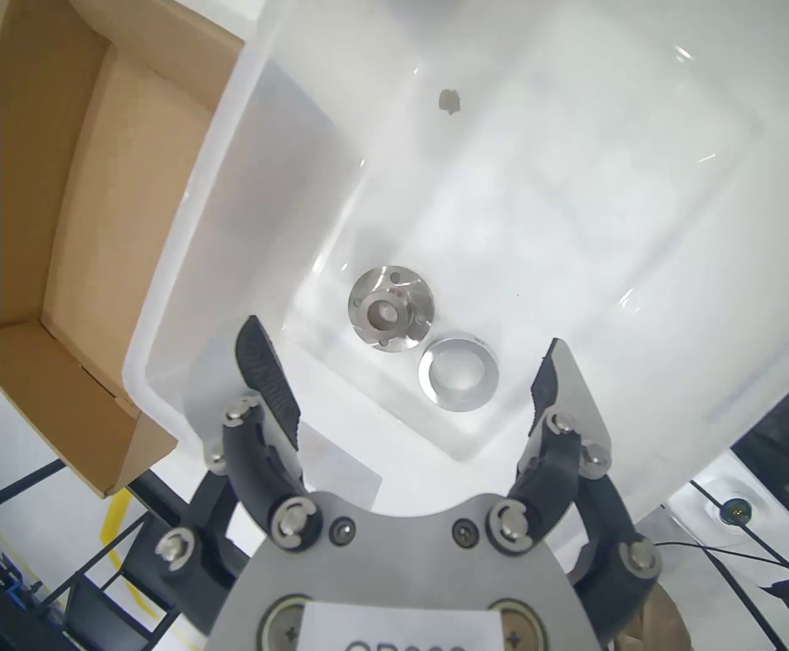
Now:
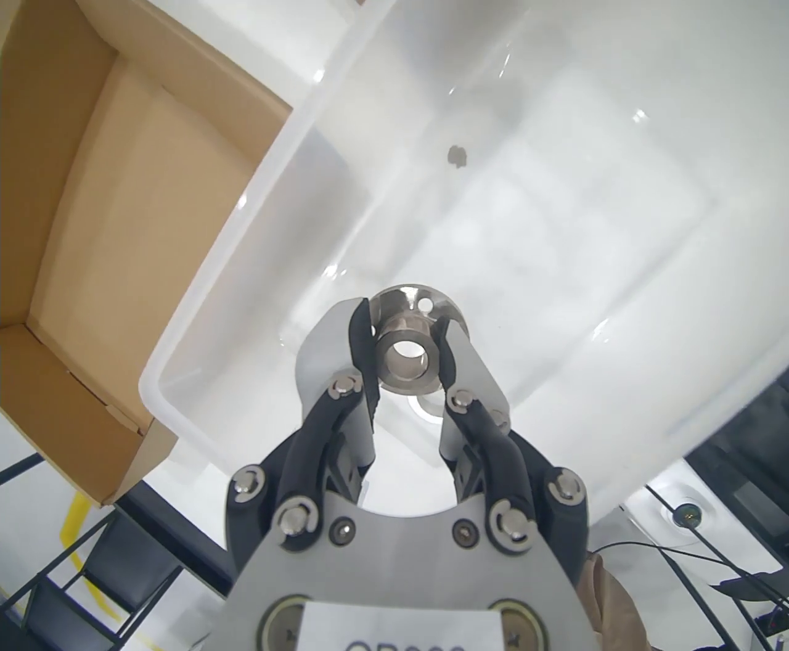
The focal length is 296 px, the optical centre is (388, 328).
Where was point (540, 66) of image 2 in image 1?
out of view
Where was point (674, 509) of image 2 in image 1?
[722, 505]
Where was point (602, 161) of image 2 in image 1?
[620, 87]
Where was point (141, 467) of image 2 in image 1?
[142, 458]
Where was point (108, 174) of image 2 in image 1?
[102, 162]
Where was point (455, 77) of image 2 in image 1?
[441, 8]
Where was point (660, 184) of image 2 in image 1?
[690, 110]
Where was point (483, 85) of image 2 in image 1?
[475, 17]
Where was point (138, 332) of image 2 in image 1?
hidden
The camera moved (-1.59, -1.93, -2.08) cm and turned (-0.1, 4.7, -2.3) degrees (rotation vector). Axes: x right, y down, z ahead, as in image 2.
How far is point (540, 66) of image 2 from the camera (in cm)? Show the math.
Match in image 1: out of view, so can't triangulate
Depth by eye ≈ 16.0 cm
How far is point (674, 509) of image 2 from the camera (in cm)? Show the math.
Match in image 1: (722, 505)
Lens distortion: too large to triangulate
Depth by eye ≈ 46.9 cm
